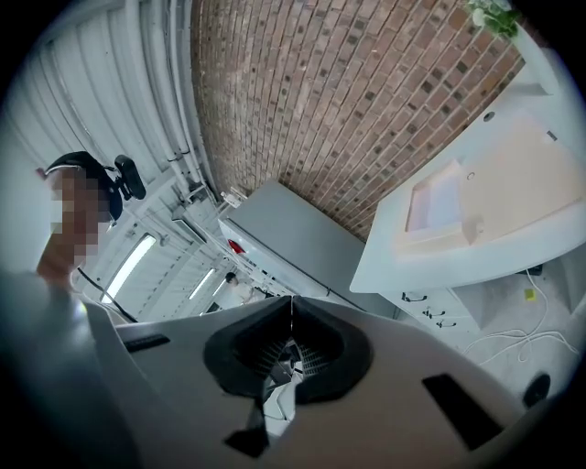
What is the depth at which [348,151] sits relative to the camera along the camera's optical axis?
2.206 feet

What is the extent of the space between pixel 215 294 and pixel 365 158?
4.85 m

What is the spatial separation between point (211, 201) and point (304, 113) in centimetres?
204.4

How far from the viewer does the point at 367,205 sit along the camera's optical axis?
0.87 m

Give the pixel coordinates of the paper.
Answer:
[442,203]

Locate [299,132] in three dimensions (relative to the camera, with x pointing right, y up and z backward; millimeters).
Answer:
(37, 596, -727)

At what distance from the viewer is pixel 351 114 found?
20.35 inches

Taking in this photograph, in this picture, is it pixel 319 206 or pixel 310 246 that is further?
pixel 319 206

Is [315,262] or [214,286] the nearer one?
[315,262]

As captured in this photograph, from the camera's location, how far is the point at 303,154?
2.751ft

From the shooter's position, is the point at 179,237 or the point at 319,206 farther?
the point at 179,237

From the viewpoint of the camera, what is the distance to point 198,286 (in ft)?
12.21

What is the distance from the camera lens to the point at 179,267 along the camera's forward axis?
261.6 centimetres

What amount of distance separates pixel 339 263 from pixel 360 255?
0.22 m

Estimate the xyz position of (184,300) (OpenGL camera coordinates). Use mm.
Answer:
(-3503, -2220, -3502)

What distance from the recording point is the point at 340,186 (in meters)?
0.88

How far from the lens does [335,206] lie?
3.421ft

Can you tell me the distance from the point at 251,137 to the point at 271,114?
29.1 centimetres
